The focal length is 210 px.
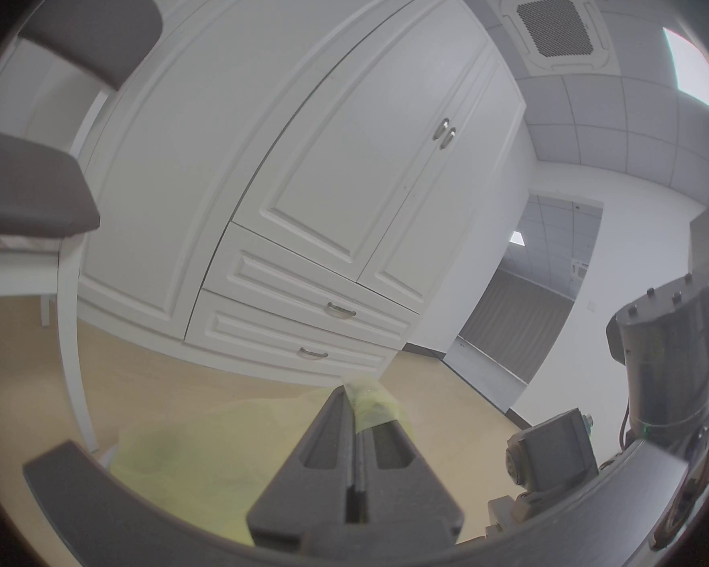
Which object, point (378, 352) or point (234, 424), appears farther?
point (378, 352)

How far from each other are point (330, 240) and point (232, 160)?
316mm

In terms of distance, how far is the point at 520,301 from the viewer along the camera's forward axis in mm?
5402

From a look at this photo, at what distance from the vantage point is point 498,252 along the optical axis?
6.764ft

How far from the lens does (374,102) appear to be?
18.02 inches

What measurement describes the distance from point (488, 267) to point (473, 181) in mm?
1667

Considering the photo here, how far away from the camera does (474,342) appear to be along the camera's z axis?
20.204 feet

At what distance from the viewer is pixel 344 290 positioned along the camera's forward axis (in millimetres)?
643

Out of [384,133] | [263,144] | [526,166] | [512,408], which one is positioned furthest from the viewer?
[526,166]

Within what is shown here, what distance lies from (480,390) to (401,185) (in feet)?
7.588

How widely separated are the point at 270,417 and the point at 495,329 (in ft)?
23.480

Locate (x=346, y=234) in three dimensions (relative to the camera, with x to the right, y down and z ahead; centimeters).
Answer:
(-2.3, -14.0, 58.1)

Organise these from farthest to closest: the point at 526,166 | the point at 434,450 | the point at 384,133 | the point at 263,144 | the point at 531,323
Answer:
the point at 531,323 → the point at 526,166 → the point at 434,450 → the point at 384,133 → the point at 263,144

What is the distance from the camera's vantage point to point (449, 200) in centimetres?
71.2

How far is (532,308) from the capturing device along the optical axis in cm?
503.5

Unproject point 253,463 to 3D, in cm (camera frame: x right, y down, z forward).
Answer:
(-22.3, 40.0, 34.2)

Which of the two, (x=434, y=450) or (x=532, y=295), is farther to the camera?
(x=532, y=295)

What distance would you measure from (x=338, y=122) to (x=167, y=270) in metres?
0.557

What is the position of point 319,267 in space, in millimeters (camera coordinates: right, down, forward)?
(-98, -44, 577)

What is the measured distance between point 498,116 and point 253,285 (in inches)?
47.93

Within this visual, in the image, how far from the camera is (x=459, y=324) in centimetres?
219.6

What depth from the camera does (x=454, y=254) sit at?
833 millimetres
